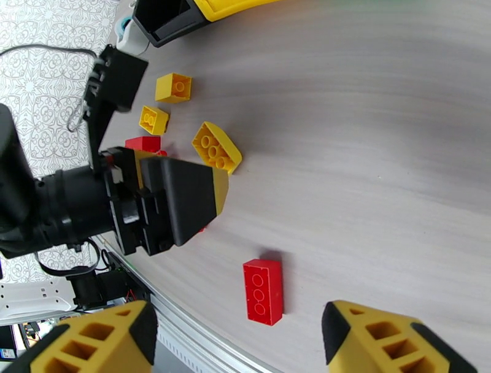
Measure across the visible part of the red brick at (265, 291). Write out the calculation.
True size ≈ 3.7 cm
Edges: (245, 293), (283, 291)
Size in the image = √((283 − 245)² + (293 − 291)²) = 38 px
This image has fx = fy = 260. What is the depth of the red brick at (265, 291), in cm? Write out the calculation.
Distance = focal length × true size / size in the image = 260 × 3.7 / 38 = 25.3 cm
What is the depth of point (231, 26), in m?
0.265
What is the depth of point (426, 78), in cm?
14.3
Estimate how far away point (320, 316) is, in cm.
21.8
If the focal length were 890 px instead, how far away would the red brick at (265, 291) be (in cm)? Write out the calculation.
Distance = focal length × true size / size in the image = 890 × 3.7 / 38 = 86.7 cm
